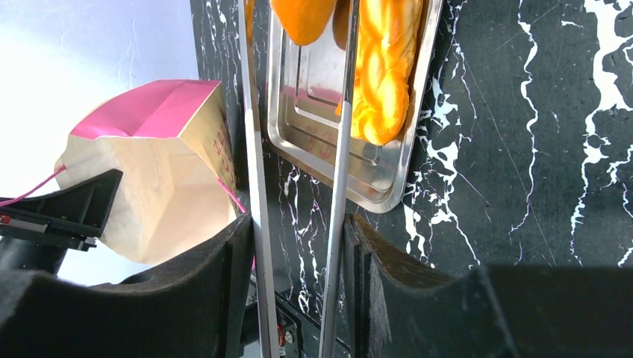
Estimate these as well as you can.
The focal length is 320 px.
**Question:** Which direction should the gripper move sideways to give the paper bag located at (x=152, y=134) a wide berth?
**Answer:** Right.

**Question:** Taking the paper bag located at (x=152, y=134) as the fixed target, in which direction, right or left, must the metal tray located at (x=306, y=68) travel within the frame?
**Answer:** Left.

**Question:** In screen terms, is the paper bag located at (x=152, y=134) up or down from the metal tray located at (x=306, y=68)?
**Answer:** Down.

